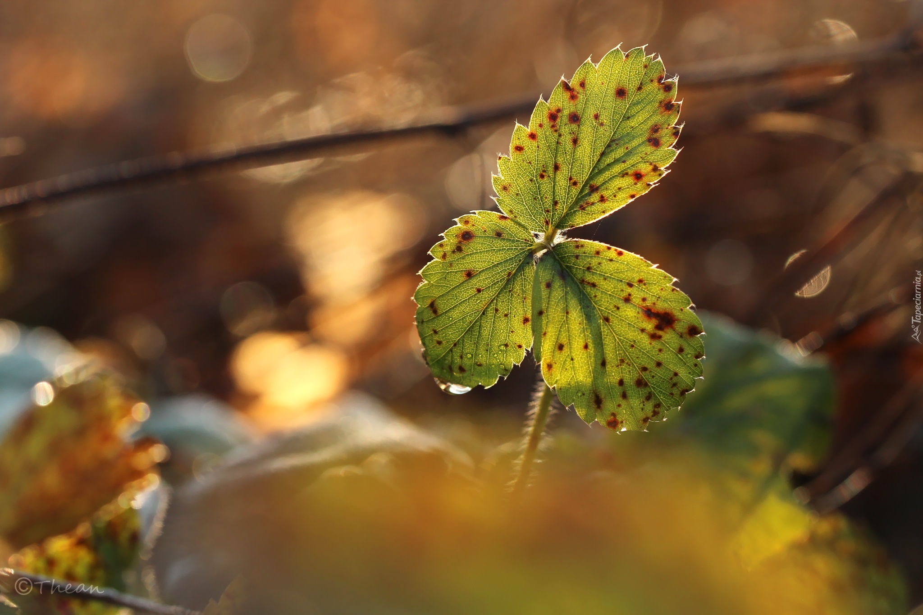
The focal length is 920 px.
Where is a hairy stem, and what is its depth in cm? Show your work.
Position in the image: (532, 436)
Endpoints: (514, 503), (541, 375)
Size in pixels = √((541 - 514)² + (503 - 375)²) = 131 px
True size ≈ 1.9 cm
Distance from the camera = focal length · true size / size in pixels = 920 · 1.9 / 131 = 13.3 cm
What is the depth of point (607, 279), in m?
0.125
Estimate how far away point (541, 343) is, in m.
0.126
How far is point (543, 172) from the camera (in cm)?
12.3
